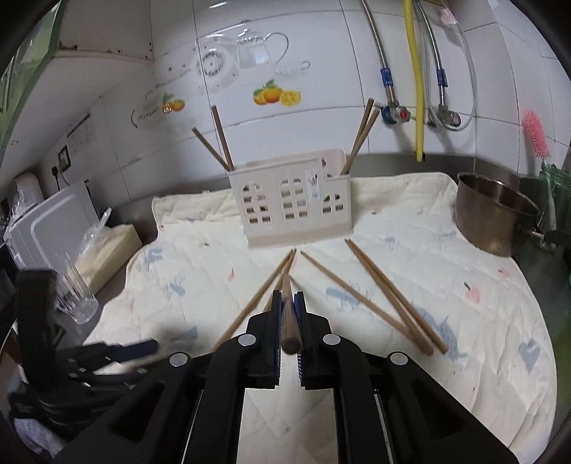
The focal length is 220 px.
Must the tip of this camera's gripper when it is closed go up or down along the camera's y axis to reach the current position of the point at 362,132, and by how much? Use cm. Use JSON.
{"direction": "up", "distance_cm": 19.0}

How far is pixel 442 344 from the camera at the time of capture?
159 millimetres

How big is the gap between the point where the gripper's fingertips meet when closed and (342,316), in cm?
12.9

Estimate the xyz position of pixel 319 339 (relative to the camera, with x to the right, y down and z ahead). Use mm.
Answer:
(13, 36, 76)

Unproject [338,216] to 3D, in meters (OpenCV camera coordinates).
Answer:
(0.090, -0.045, 0.362)

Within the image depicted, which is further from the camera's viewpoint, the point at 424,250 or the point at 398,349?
the point at 424,250

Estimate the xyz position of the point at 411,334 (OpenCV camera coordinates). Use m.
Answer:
(0.131, 0.095, 0.185)

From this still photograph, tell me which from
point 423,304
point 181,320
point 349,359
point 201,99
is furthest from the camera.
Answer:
point 201,99

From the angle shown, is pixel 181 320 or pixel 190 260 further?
pixel 190 260

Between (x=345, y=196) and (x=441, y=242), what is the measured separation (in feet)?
0.606

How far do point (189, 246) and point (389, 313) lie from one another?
39.5cm

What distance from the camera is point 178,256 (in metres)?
0.410

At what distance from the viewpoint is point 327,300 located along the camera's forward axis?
0.257 m

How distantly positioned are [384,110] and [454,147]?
220 millimetres

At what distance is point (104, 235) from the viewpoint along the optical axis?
1.454 ft

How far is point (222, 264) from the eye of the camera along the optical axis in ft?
1.201

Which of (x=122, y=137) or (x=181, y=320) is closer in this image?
(x=181, y=320)

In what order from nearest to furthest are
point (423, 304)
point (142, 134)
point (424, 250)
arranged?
1. point (423, 304)
2. point (424, 250)
3. point (142, 134)

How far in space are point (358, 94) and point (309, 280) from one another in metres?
0.391

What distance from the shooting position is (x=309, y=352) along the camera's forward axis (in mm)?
70

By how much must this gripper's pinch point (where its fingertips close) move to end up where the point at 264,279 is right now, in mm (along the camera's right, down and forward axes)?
(-31, 17, 185)

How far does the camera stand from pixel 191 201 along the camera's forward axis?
1.537 feet

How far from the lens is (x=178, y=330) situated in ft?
0.816

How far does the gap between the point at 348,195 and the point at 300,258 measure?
0.131 metres

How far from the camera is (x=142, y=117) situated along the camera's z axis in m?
0.404

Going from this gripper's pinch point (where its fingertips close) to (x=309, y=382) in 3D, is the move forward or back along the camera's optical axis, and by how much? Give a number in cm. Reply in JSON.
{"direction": "back", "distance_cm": 6.8}

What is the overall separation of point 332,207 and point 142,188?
0.516 metres
